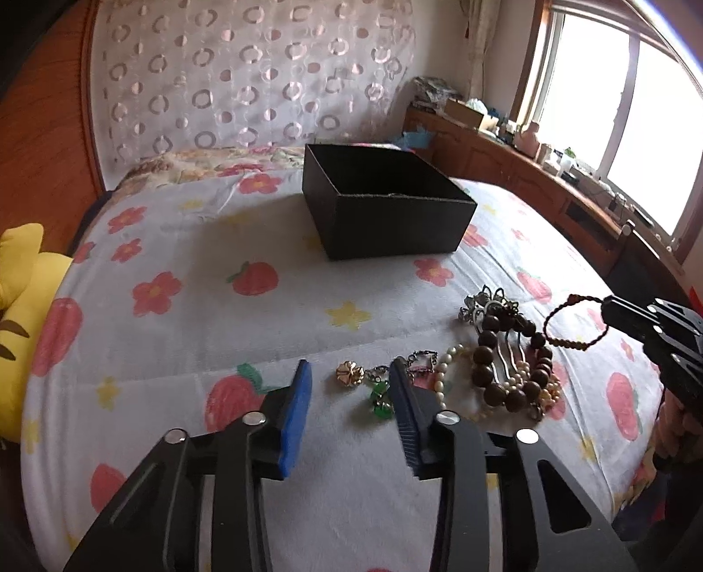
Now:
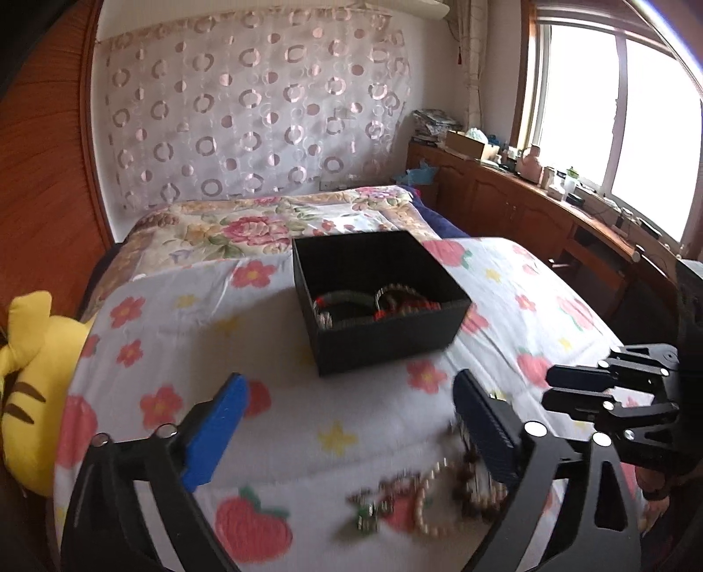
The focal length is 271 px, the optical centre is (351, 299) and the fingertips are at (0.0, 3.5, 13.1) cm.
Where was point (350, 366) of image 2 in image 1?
[360, 251]
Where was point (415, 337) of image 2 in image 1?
[424, 229]
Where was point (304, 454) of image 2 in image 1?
[314, 329]
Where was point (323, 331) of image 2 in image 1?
[343, 197]
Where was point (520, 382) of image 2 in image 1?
[522, 293]
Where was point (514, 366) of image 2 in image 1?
[515, 280]
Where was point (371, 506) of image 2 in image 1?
[388, 384]
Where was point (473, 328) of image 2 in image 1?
[474, 243]
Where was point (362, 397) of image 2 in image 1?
[372, 282]
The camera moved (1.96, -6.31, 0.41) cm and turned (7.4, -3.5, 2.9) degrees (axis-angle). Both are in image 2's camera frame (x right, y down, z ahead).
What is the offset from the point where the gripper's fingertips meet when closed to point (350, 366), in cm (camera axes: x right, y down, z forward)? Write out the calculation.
Match in image 1: (360, 251)
Lens distortion: small
With the camera's turn undone = (360, 251) rotated by (-7.4, 3.5, -2.9) degrees = (375, 286)
Disparity in y = 286 − 366 = -80 px
Pixels from centre = 286 − 299 = -13 px
Depth = (focal length × move down − pixels from centre × move ahead) / disparity = (271 × (-6.31) − (-13) × 0.41) / (-80) = (-1710.01 − (-5.33)) / (-80) = -1704.68 / (-80) = 21.3 cm
Right of the camera = (x − centre x) × depth / focal length = (350 − 351) × 21.3 / 271 = -0.1 cm
Down from the camera = (y − centre y) × depth / focal length = (366 − 299) × 21.3 / 271 = 5.3 cm
Offset = (right, down, depth) − fingertips = (-0.1, 5.3, 21.3) − (0.0, 3.5, 13.1) = (-0.1, 1.8, 8.2) cm
Between the fingers? no
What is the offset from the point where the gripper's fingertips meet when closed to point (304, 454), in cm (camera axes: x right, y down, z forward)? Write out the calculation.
Match in image 1: (314, 329)
Lens distortion: too large to triangulate
Depth by eye ≈ 15.7 cm
Right of the camera ≈ -3.1 cm
Down from the camera ≈ 10.3 cm
Offset = (right, down, depth) − fingertips = (-3.1, 10.3, 15.7) − (0.0, 3.5, 13.1) = (-3.1, 6.8, 2.6) cm
Between the fingers? no
